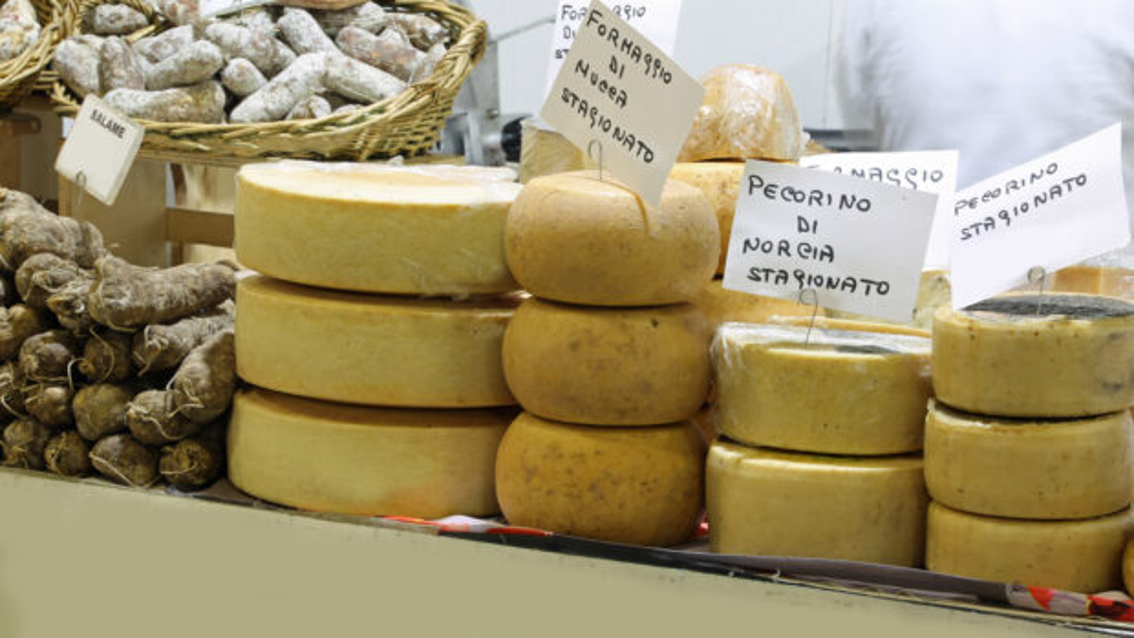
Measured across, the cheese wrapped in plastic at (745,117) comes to 0.11 m.
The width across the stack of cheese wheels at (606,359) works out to 0.19 m.
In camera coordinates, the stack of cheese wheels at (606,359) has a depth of 1.81 m.
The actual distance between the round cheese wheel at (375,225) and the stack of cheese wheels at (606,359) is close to 0.27 m.
